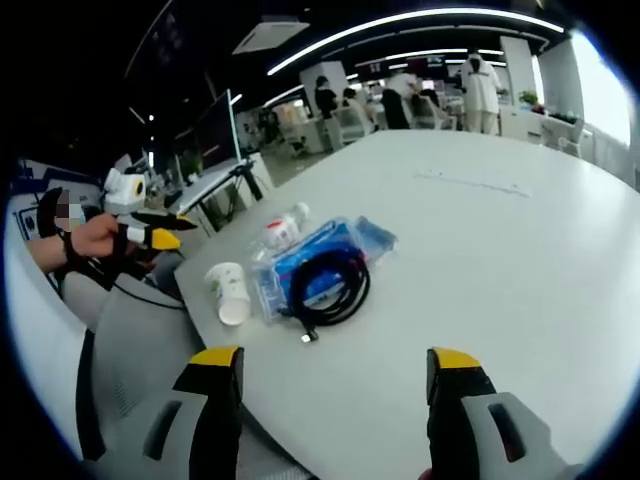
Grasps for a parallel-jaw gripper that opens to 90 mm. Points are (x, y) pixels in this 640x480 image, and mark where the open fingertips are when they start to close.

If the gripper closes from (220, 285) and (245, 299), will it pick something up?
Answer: No

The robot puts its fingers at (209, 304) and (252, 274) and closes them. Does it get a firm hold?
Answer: Yes

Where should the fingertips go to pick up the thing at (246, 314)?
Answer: [[213, 305], [251, 278]]

